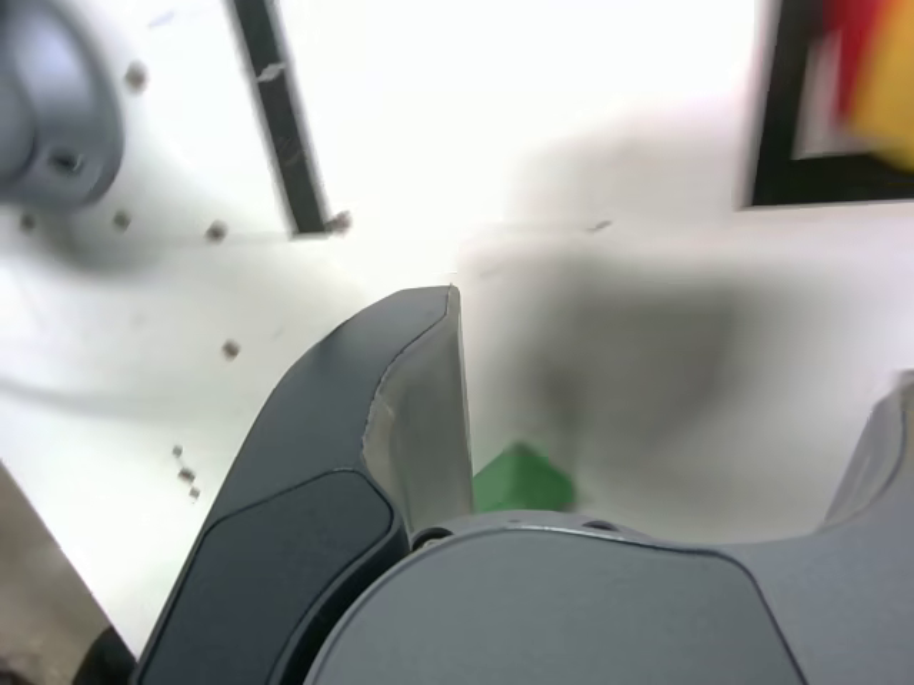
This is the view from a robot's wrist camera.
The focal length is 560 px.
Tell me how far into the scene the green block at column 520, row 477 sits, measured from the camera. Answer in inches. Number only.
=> 11.4
